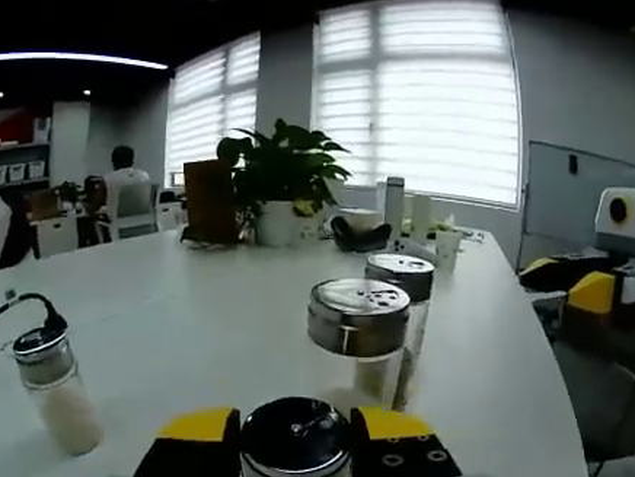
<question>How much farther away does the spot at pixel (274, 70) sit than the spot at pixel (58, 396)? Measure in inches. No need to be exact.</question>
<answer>Approximately 100 in</answer>
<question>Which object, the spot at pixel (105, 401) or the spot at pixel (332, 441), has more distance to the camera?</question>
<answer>The spot at pixel (105, 401)</answer>
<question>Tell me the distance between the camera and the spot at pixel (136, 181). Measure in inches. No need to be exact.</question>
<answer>Approximately 86 in</answer>
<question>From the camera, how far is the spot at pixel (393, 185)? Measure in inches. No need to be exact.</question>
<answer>Approximately 40 in</answer>
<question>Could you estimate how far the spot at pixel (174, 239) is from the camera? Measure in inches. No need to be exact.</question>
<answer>Approximately 36 in</answer>
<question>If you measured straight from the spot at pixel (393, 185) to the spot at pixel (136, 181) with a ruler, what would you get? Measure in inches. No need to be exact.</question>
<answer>Approximately 84 in</answer>
